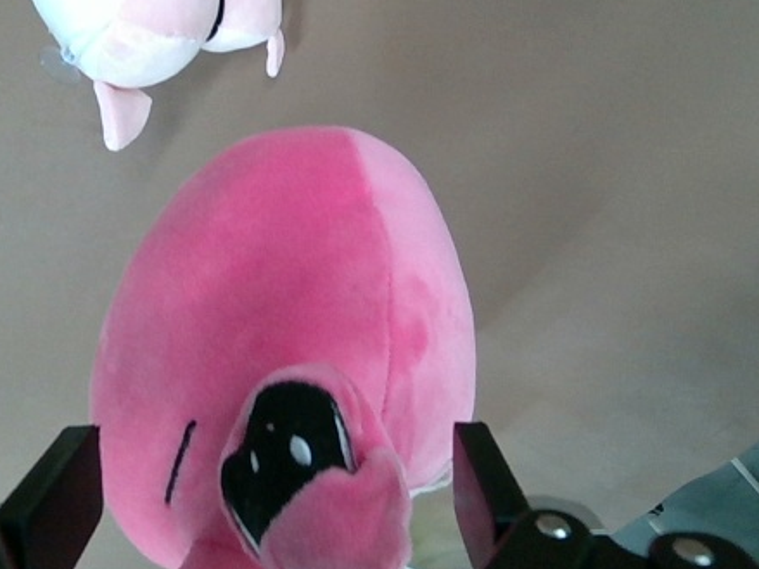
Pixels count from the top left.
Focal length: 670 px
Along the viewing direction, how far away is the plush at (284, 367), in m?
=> 0.174m
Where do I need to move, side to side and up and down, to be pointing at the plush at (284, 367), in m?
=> 0.002m to the right, 0.014m up
